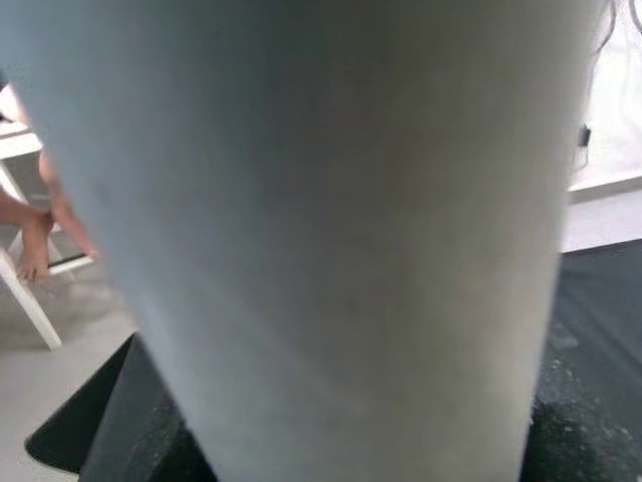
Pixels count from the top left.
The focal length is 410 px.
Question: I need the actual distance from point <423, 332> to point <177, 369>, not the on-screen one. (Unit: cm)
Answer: About 3.8 cm

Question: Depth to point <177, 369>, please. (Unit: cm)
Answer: About 6.3 cm

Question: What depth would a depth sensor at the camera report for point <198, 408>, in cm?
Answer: About 6.4 cm

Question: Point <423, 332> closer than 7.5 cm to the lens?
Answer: Yes

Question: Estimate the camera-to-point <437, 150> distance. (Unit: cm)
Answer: About 4.4 cm

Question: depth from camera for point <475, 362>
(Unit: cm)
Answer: About 5.5 cm

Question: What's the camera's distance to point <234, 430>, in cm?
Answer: About 6.3 cm

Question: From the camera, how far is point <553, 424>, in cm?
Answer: About 6.2 cm

